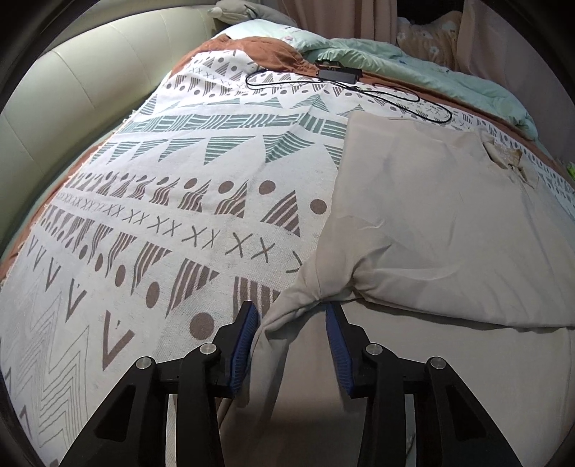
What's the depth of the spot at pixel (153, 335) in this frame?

10.7 cm.

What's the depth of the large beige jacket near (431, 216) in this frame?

15.4 cm.

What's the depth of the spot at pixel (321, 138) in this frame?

23.6 cm.

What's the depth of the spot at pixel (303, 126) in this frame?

24.8 cm.

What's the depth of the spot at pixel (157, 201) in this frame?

18.4 cm.

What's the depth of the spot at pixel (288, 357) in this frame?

9.8 cm.

